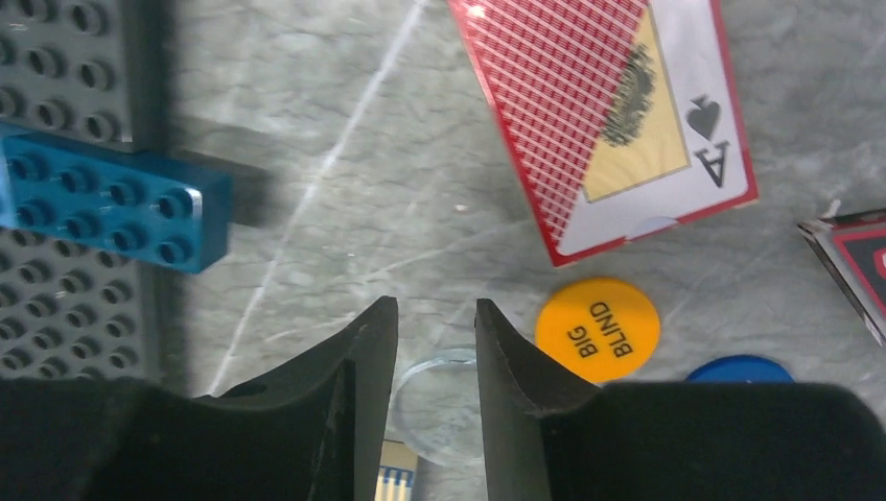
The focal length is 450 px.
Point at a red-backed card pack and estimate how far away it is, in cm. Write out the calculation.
Pixel: (604, 72)
Edges: (503, 134), (727, 57)
Size in pixels = √((727 − 503)² + (134 − 57)²) = 237 px
Physical size ≈ 6.4 cm
Depth = focal length × physical size / size in pixels = 450 × 6.4 / 237 = 12.2 cm
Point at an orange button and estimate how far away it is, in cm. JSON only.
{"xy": [598, 326], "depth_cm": 18.1}
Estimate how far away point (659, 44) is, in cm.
12.1
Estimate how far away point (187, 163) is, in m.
0.15
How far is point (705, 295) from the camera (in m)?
0.17
